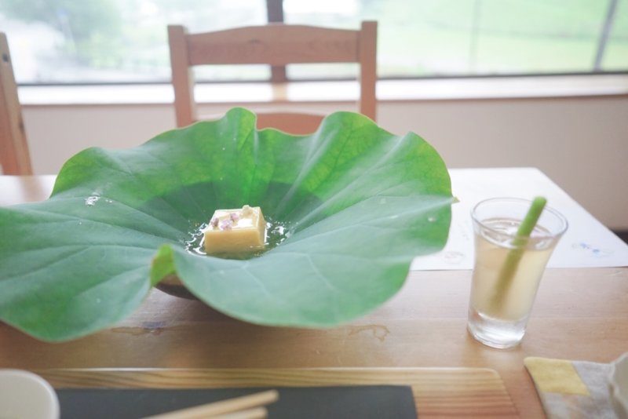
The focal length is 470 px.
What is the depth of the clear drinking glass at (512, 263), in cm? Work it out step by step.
Opposite edges: (520, 198), (514, 347)
True span ≈ 16.9 cm
Span in the image = √((520 - 514)² + (347 - 198)²) = 149 px
Distance = focal length × true span / span in the image = 470 × 16.9 / 149 = 53.3 cm
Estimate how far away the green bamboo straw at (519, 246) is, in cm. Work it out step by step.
Opposite edges: (541, 196), (491, 309)
True span ≈ 13.1 cm
Span in the image = √((541 - 491)² + (309 - 196)²) = 124 px
Distance = focal length × true span / span in the image = 470 × 13.1 / 124 = 49.7 cm
